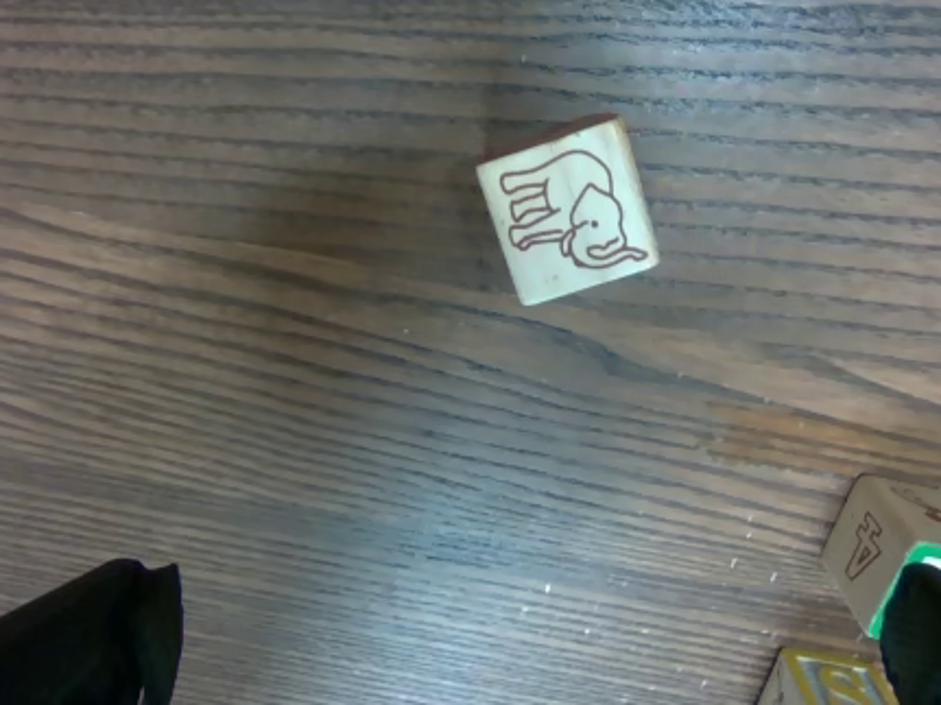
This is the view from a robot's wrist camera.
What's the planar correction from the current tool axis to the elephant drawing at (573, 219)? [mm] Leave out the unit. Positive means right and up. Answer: [14, 34]
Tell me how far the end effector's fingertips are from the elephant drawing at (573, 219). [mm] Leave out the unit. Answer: 76
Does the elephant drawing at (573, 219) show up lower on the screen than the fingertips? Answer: no
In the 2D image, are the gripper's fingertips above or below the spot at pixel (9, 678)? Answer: above
